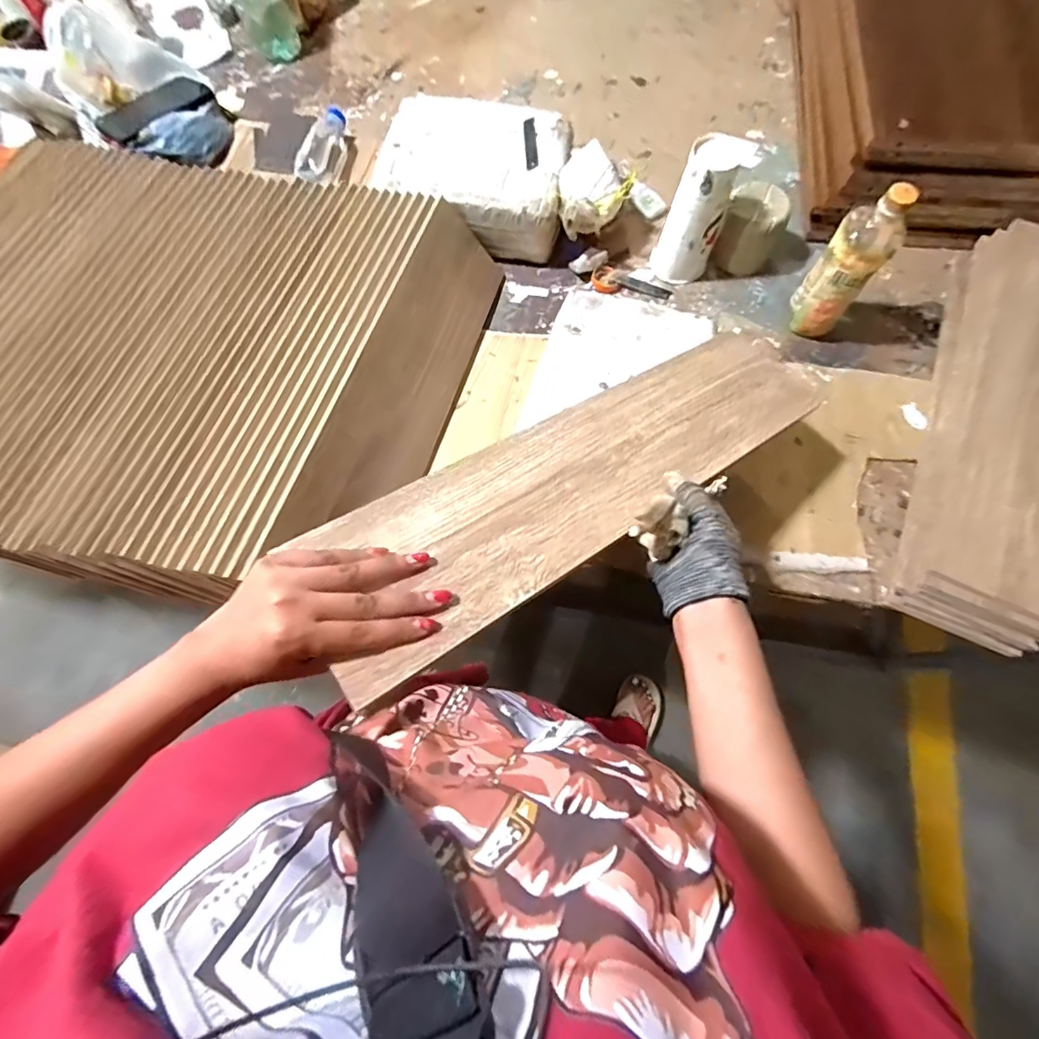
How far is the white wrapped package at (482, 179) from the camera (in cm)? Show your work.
Edges: (371, 171), (558, 200)
Real size ≈ 28.7 cm
Size in the image = sqrt((558 - 371)^2 + (200 - 171)^2) = 189 px
Focal length ≈ 500 px
Distance = focal length * real size / size in the image = 500 * 28.7 / 189 = 75.9 cm
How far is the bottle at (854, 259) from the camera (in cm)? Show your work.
Edges: (914, 184), (791, 331)
Real size ≈ 23.9 cm
Size in the image = sqrt((914 - 791)^2 + (331 - 184)^2) = 192 px
Distance = focal length * real size / size in the image = 500 * 23.9 / 192 = 62.2 cm
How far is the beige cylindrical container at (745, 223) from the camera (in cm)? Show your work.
Edges: (768, 182), (736, 277)
Real size ≈ 14.5 cm
Size in the image = sqrt((768 - 736)^2 + (277 - 182)^2) = 100 px
Distance = focal length * real size / size in the image = 500 * 14.5 / 100 = 72.5 cm
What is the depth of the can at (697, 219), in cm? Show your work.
Edges: (734, 136), (662, 281)
Real size ≈ 22.4 cm
Size in the image = sqrt((734 - 662)^2 + (281 - 136)^2) = 162 px
Distance = focal length * real size / size in the image = 500 * 22.4 / 162 = 69.1 cm
